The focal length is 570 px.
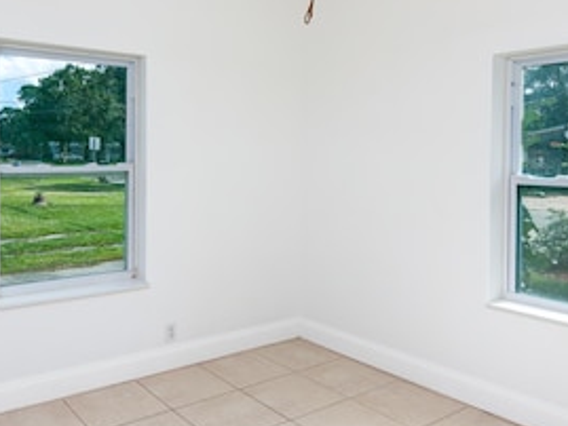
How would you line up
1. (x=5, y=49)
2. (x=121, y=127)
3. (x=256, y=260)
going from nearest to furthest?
(x=5, y=49)
(x=121, y=127)
(x=256, y=260)

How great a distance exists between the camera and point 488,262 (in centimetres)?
319

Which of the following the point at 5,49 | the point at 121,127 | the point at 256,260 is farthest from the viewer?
the point at 256,260

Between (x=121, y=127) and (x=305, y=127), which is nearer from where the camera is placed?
(x=121, y=127)

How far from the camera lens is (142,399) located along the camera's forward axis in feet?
10.3

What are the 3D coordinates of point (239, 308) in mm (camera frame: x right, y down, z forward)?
(-325, 643, 3932)

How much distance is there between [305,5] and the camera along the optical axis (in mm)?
4111

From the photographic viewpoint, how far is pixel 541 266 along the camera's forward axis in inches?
124

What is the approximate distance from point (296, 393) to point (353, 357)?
68cm

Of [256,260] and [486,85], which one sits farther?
[256,260]

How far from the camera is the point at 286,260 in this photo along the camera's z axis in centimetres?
418

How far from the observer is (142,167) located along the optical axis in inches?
133

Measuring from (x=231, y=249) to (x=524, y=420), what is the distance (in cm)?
190

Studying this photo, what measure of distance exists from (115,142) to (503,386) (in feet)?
8.32

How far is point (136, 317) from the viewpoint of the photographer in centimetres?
340

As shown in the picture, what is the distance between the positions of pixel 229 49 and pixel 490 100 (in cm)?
164

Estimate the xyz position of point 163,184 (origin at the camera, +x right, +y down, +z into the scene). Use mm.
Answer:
(-759, -184, 3457)

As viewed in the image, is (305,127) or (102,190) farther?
(305,127)

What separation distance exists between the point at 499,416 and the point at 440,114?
5.34 ft

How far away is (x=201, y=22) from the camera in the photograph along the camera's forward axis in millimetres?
3545

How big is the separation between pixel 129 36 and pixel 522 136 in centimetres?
226

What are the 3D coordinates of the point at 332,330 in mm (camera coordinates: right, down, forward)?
(307, 790, 4045)

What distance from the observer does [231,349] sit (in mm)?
3882
